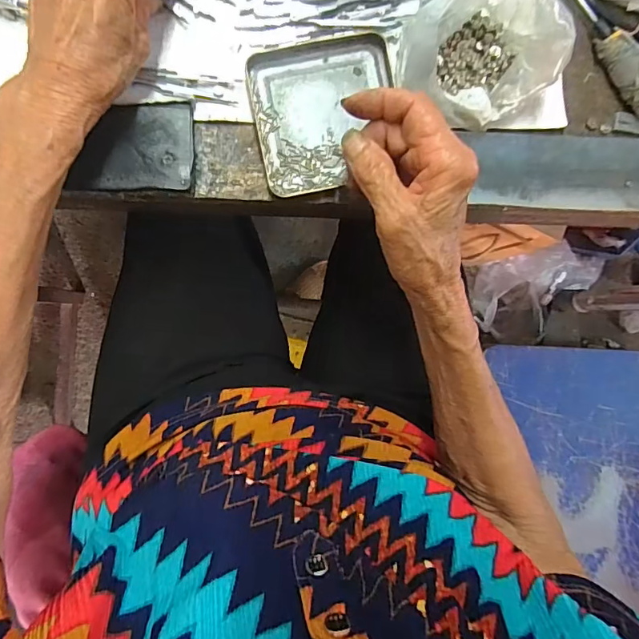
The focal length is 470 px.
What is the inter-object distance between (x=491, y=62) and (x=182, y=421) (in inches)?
13.76

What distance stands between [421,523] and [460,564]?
0.027 meters

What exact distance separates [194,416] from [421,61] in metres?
0.298

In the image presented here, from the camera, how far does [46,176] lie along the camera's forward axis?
23.3cm

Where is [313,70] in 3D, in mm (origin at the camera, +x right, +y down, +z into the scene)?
(-6, -171, 312)

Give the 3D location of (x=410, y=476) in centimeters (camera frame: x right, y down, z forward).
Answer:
(5.5, 9.7, 30.5)

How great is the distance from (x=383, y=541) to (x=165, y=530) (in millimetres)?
122

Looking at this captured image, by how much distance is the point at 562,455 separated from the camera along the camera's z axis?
0.964 metres

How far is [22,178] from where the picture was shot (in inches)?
8.90

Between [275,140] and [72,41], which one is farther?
[275,140]

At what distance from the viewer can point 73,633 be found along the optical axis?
0.607 ft

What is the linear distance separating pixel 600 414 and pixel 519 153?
80.7cm

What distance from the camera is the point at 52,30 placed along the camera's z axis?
228 mm

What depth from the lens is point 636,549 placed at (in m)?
0.995

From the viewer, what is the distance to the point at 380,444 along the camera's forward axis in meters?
0.343

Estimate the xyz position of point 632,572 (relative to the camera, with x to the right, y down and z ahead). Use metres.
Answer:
(0.592, 0.483, 0.985)

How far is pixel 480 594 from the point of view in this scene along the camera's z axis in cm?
25.0

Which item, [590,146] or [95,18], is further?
[590,146]

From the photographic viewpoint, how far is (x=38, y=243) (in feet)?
0.803

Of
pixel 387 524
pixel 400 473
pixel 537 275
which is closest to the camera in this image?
pixel 387 524

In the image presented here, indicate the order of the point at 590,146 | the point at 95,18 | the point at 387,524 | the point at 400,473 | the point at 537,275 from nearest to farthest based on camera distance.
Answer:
1. the point at 95,18
2. the point at 387,524
3. the point at 400,473
4. the point at 590,146
5. the point at 537,275

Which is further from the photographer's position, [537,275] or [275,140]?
[537,275]

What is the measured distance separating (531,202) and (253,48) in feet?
0.731
